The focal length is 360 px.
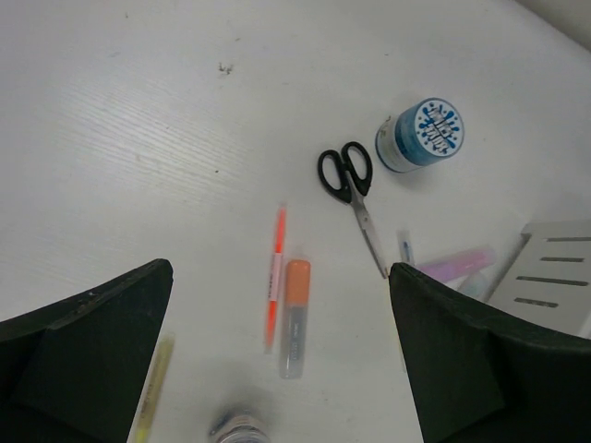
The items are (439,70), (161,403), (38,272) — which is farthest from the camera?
(439,70)

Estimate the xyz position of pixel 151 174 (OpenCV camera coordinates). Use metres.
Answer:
(-0.133, -0.050, 0.343)

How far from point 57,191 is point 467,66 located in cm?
49.7

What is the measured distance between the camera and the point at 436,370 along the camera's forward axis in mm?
101

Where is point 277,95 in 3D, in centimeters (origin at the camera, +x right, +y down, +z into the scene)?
(-1.5, -14.1, 38.6)

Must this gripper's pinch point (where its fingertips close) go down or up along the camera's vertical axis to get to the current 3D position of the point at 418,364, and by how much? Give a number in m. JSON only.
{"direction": "down", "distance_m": 0.027}

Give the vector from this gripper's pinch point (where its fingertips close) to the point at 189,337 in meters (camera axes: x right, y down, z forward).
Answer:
(-0.092, 0.088, 0.194)

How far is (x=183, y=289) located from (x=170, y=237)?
0.167 feet

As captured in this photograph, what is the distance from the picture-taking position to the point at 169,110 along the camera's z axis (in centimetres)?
35.2

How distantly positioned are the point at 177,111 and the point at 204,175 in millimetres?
69

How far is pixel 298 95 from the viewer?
393mm

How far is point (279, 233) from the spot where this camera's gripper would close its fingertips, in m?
0.226

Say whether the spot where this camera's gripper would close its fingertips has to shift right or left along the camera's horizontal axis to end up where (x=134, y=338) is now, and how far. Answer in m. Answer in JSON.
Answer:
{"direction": "left", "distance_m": 0.045}

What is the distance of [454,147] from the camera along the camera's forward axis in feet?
1.200

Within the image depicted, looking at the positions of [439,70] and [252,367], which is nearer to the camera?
[252,367]

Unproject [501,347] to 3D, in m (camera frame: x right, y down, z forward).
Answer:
(0.041, 0.024, 0.070)

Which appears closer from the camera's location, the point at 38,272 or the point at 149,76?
the point at 38,272

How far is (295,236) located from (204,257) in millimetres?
96

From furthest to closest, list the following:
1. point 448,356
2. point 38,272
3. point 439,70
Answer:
1. point 439,70
2. point 38,272
3. point 448,356

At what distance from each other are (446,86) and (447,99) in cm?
1.7

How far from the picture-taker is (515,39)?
0.497 m

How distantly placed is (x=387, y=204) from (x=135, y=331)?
0.347 m

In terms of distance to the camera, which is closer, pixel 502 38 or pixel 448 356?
pixel 448 356

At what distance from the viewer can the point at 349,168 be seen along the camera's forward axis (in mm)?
397

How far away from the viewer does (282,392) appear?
0.366 m

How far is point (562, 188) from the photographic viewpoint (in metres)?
0.504

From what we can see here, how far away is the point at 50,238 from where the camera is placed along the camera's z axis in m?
0.314
